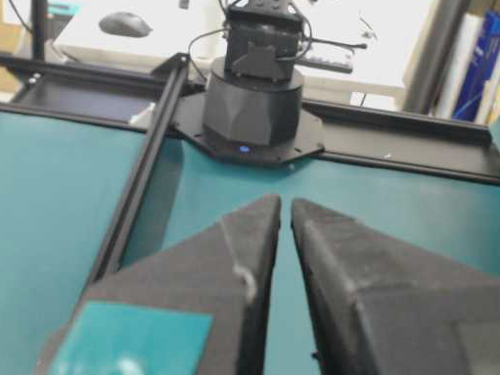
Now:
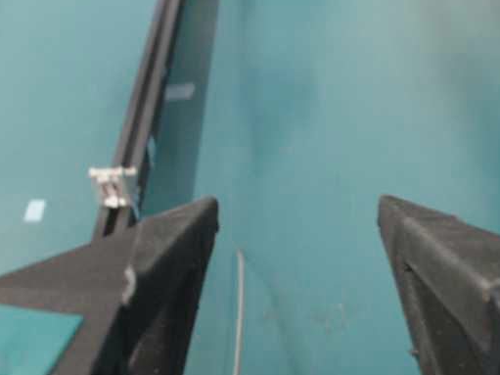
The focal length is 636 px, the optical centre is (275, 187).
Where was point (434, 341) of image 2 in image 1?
on the gripper
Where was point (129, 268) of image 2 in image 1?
on the gripper
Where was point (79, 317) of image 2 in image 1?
on the gripper
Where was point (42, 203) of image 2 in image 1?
out of view
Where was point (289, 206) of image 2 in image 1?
out of view
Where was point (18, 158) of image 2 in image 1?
out of view
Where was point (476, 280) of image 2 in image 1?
on the gripper
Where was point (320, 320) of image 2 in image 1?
out of view
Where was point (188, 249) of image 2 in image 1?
on the gripper
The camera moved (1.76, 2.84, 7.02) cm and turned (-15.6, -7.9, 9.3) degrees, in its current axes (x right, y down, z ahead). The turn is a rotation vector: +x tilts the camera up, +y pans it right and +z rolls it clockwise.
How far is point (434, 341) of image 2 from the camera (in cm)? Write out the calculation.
Same point in image 1: it moves with the camera, so can't triangulate
Estimated depth ≈ 12.1 cm
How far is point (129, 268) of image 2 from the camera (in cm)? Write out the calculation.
Same point in image 1: it moves with the camera, so can't triangulate
Estimated depth ≈ 9.1 cm
